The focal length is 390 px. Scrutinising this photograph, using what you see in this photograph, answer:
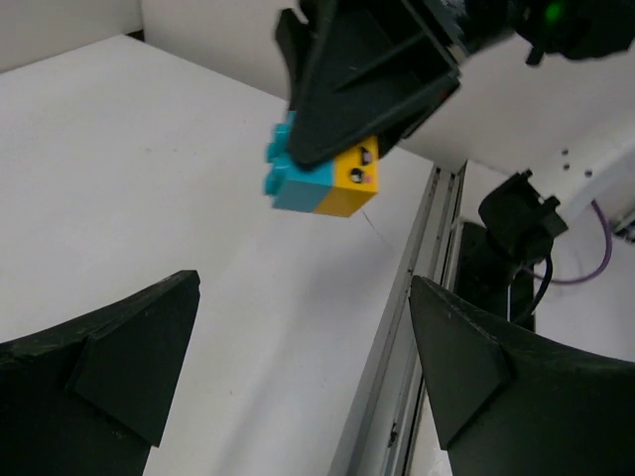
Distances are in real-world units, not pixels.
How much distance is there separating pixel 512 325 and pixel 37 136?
25.47 inches

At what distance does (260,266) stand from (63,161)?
309mm

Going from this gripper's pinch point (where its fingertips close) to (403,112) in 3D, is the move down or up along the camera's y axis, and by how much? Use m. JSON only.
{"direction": "up", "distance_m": 0.071}

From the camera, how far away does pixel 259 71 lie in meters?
0.811

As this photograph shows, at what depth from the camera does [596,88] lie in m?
0.605

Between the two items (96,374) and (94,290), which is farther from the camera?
(94,290)

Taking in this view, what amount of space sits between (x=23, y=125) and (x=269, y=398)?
519 mm

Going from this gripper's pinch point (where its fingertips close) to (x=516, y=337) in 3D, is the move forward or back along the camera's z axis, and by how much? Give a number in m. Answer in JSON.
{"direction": "back", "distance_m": 0.063}

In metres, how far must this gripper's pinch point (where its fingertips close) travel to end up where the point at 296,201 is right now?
0.039

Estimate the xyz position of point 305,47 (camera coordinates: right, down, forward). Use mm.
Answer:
(-7, -107, 213)

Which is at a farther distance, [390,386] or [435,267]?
[435,267]

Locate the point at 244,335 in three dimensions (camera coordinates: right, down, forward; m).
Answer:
(-0.076, 0.097, 0.403)

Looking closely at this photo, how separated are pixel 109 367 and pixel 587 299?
65.1 centimetres

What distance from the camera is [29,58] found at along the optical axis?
25.60 inches

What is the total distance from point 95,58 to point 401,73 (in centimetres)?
75.8

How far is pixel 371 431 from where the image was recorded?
0.373 meters

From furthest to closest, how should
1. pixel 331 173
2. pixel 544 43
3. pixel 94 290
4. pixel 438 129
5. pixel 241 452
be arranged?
pixel 438 129, pixel 94 290, pixel 241 452, pixel 544 43, pixel 331 173

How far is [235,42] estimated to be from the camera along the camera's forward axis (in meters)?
0.789

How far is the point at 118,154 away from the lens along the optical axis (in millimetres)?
550

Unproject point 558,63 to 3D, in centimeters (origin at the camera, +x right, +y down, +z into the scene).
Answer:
(37.7, -27.9, 60.4)

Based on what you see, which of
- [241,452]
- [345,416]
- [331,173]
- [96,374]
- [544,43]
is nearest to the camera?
[96,374]

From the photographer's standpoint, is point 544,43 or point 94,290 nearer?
point 544,43

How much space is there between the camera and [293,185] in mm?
156

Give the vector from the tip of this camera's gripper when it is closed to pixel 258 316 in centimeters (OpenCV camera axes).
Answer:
(-5.8, 6.5, 27.3)

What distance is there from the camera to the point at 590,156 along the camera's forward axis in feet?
1.308

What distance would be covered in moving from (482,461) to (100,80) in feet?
2.588

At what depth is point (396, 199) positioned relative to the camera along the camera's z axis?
62.5cm
